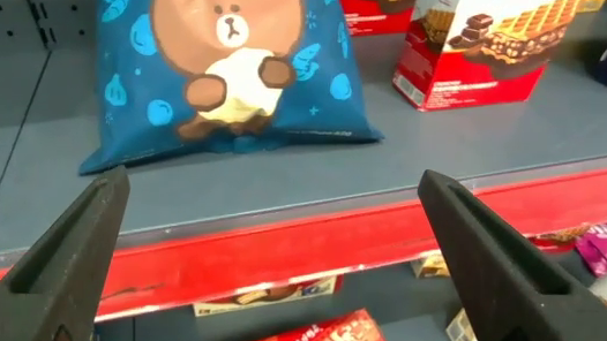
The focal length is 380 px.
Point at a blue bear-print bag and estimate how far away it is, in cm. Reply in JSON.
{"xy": [230, 73], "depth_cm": 22.6}
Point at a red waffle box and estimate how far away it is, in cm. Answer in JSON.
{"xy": [486, 31], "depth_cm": 27.5}
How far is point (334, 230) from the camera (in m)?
0.24
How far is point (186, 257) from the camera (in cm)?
22.1
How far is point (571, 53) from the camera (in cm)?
40.6
